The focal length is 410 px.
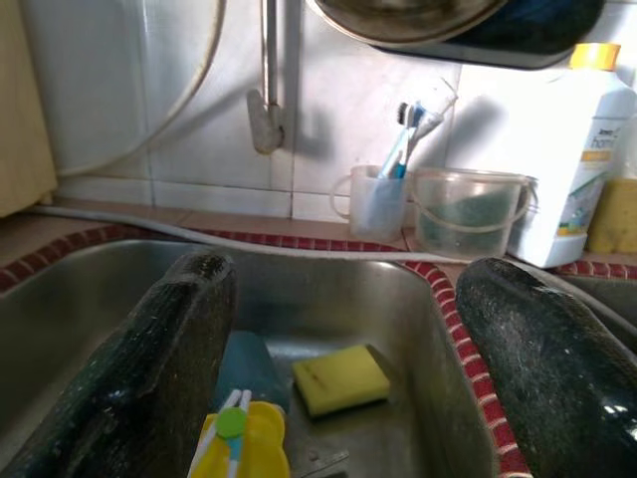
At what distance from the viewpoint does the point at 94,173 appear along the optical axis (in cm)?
52.4

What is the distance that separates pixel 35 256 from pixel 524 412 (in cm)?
45.0

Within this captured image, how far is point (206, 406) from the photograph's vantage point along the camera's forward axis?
0.261 ft

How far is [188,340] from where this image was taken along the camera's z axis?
69 millimetres

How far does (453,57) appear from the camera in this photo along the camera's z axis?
45.0cm

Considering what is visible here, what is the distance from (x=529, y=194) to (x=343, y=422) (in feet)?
1.012

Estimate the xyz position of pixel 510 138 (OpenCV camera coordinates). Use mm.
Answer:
(228, -118, 482)

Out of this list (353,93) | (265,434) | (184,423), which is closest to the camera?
(184,423)

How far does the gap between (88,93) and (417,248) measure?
0.437 metres

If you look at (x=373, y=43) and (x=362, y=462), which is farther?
(x=373, y=43)

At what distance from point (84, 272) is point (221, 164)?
201 millimetres

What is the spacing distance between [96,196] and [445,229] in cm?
44.8

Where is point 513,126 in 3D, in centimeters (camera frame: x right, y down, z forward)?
(23.0, -13.1, 47.9)

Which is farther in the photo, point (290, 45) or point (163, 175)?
point (163, 175)

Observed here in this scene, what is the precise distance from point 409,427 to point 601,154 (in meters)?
0.332

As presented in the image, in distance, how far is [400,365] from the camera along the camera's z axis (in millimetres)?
442

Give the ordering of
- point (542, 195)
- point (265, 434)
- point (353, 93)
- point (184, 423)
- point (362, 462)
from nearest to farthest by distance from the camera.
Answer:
point (184, 423) < point (265, 434) < point (362, 462) < point (542, 195) < point (353, 93)

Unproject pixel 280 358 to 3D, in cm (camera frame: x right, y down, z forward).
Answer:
(-4.9, 14.6, 48.5)

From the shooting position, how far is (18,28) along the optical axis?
43.3 centimetres

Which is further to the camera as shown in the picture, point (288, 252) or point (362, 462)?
point (288, 252)

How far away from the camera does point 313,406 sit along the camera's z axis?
0.416m

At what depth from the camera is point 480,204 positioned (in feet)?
1.320

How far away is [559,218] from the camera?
415 mm
